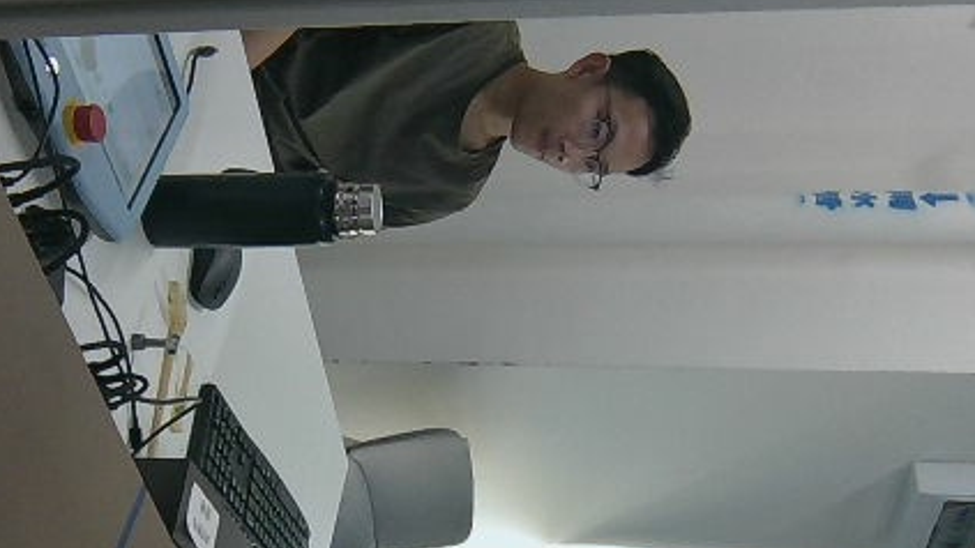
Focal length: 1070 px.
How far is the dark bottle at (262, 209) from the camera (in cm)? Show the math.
Physical size ≈ 6.8 cm
Edges: (262, 173), (263, 244)
Size in the image = √((263 - 262)² + (244 - 173)²) = 71 px
Depth = focal length · physical size / size in the image = 1070 · 6.8 / 71 = 102.5 cm
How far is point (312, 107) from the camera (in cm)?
168.0
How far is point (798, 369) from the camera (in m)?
2.306
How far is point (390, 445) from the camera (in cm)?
239.4
